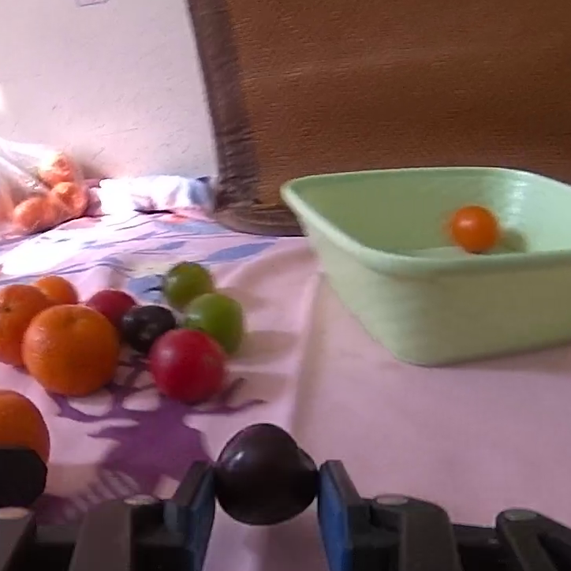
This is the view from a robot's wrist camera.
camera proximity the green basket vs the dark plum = dark plum
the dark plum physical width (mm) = 23
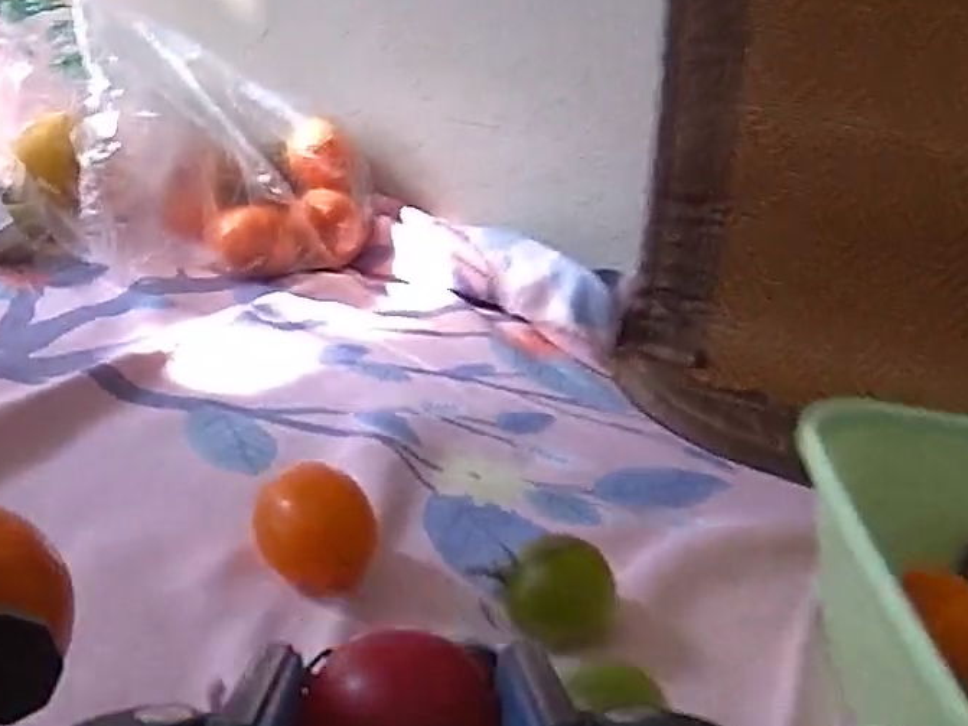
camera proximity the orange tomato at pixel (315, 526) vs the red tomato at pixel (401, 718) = red tomato
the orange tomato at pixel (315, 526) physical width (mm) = 33
